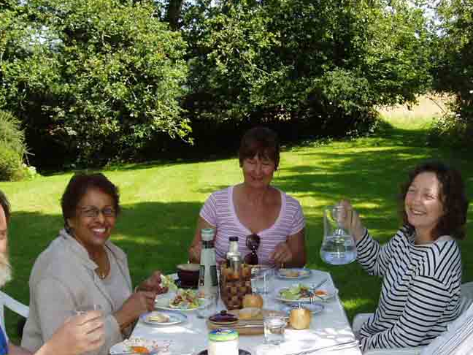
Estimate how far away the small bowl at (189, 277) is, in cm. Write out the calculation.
Edge pixels: (188, 263), (188, 288)
True size ≈ 14.2 cm
Size in the image = 288 − 263 = 25 px
Focal length ≈ 670 px
Distance = focal length × true size ÷ size in the image = 670 × 14.2 ÷ 25 = 380.6 cm
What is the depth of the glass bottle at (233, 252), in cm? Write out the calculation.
Edge pixels: (231, 236), (232, 266)
True size ≈ 14.4 cm
Size in the image = √((232 − 231)² + (266 − 236)²) = 30 px
Distance = focal length × true size ÷ size in the image = 670 × 14.4 ÷ 30 = 321.6 cm
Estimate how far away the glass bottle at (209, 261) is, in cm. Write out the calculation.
Edge pixels: (208, 227), (208, 304)
True size ≈ 39.9 cm
Size in the image = 304 − 227 = 77 px
Distance = focal length × true size ÷ size in the image = 670 × 39.9 ÷ 77 = 347.2 cm
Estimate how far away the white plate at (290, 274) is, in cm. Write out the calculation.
Edge pixels: (274, 274), (311, 272)
True size ≈ 21.6 cm
Size in the image = √((311 − 274)² + (274 − 272)²) = 37 px
Distance = focal length × true size ÷ size in the image = 670 × 21.6 ÷ 37 = 391.1 cm
